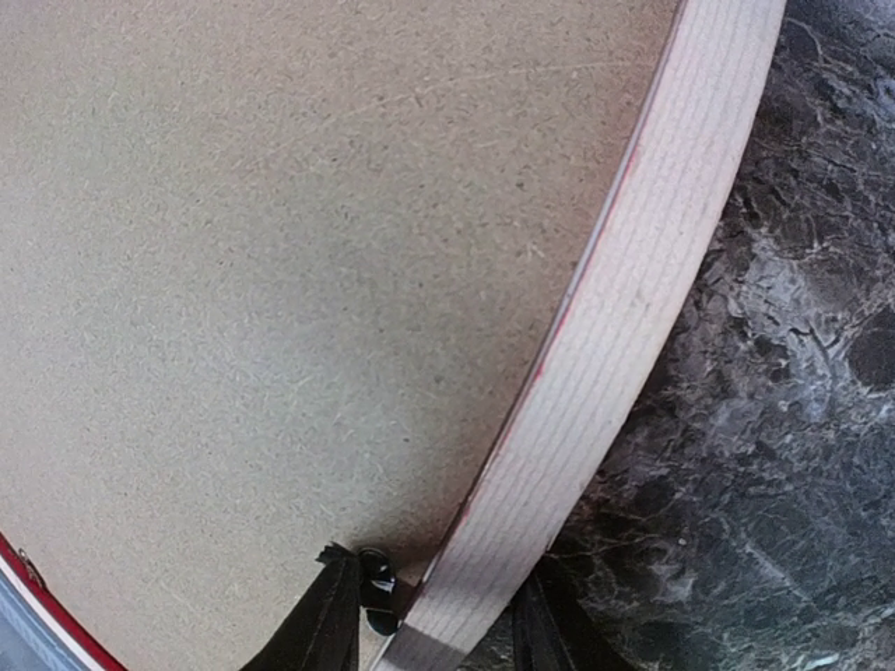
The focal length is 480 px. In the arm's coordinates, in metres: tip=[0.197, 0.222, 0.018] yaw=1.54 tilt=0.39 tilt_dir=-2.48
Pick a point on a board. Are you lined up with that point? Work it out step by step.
Board: at (650, 236)
Going straight down, the gripper lands at: (436, 579)
Gap right in the picture ~ 0.037 m
Gap up in the picture ~ 0.070 m
Picture right, in the arm's axes = (cos(yaw), sin(yaw)) = (cos(1.54), sin(1.54)) = (0.031, 1.000)
Picture up, in the arm's axes = (-sin(yaw), cos(yaw)) = (-1.000, 0.031)
Move = gap right * picture right + gap up * picture up = 0.037 * (0.031, 1.000) + 0.070 * (-1.000, 0.031) = (-0.069, 0.039) m
Target = tip + move = (0.197, 0.222) + (-0.069, 0.039) = (0.128, 0.261) m
Distance to move = sqrt((-0.069)**2 + 0.039**2) = 0.079 m
Lined up (within 0.02 m)? 0.079 >= 0.02, so no
